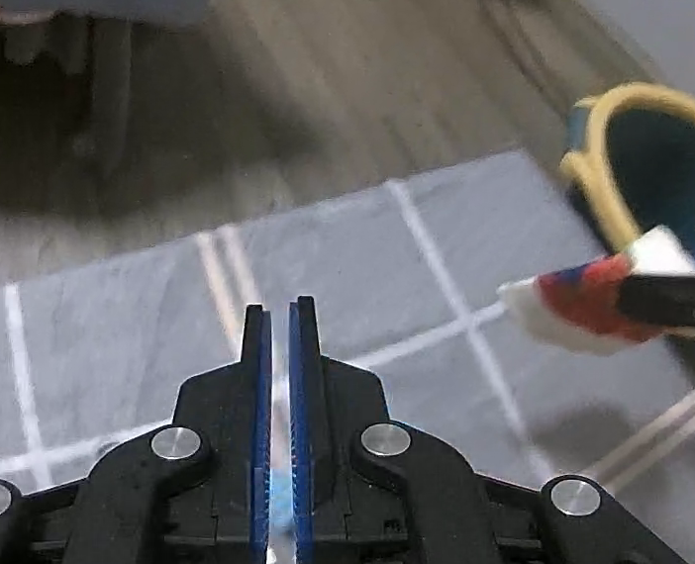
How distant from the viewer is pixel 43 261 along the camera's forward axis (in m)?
0.565

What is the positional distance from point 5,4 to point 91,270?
0.909 ft

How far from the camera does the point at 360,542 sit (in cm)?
7.1

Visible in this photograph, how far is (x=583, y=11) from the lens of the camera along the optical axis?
968 mm

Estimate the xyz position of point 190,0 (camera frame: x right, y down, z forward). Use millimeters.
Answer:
(-152, -273, 536)

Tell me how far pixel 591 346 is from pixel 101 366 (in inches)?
9.49

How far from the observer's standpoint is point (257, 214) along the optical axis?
659mm

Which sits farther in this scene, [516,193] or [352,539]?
[516,193]

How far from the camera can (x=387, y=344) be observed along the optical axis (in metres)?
0.347

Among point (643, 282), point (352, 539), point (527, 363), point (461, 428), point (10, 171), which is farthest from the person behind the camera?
point (10, 171)

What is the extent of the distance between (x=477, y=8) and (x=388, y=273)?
2.672 ft

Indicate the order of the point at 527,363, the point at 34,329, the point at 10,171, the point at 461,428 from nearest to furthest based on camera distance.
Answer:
the point at 34,329 → the point at 461,428 → the point at 527,363 → the point at 10,171

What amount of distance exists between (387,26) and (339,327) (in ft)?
2.313

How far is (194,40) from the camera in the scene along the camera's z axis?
2.584ft

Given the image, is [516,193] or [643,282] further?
[516,193]

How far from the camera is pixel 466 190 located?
1.370 ft

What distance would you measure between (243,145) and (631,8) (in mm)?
705

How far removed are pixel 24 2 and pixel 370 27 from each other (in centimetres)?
58.7

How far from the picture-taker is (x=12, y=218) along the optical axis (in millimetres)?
579

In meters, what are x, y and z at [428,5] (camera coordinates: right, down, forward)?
(0.147, -0.467, 0.964)

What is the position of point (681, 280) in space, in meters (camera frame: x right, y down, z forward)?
(0.118, 0.004, 0.194)

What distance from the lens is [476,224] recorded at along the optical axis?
404 millimetres

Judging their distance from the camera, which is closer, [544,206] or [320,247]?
[320,247]
